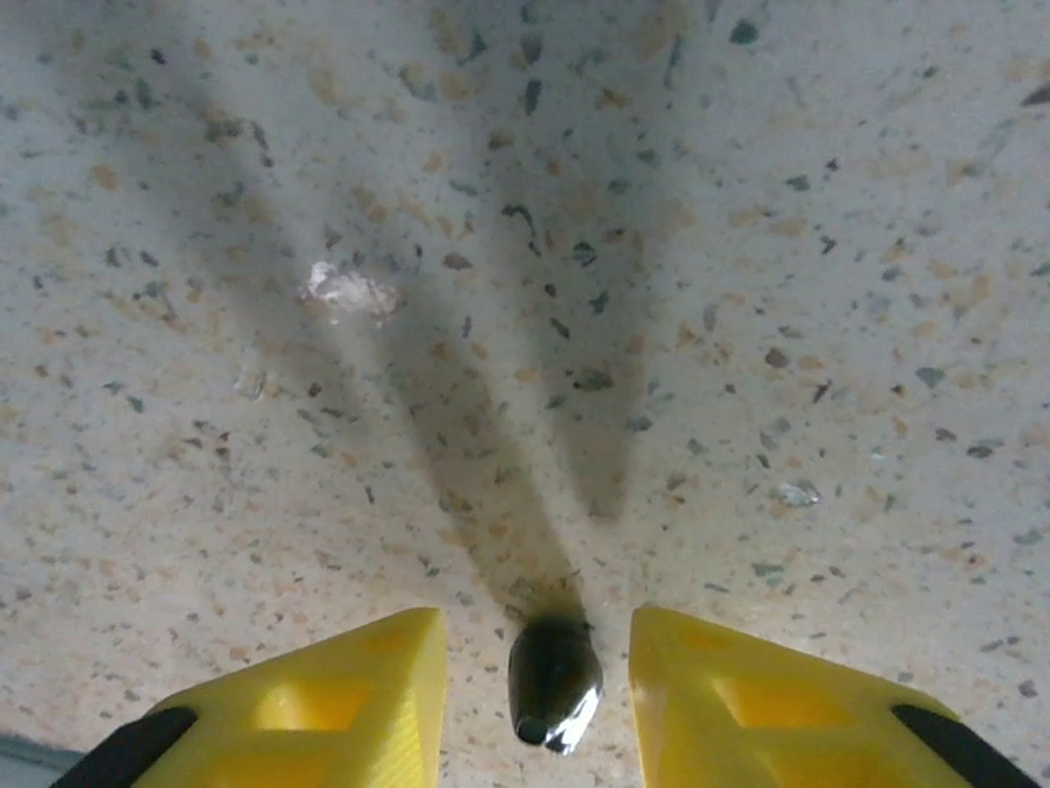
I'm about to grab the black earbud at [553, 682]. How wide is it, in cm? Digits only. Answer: 1.4
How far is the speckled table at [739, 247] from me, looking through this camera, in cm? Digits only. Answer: 6.5
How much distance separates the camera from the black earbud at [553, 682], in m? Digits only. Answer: 0.091
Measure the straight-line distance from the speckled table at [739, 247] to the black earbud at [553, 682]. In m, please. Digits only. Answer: 0.064
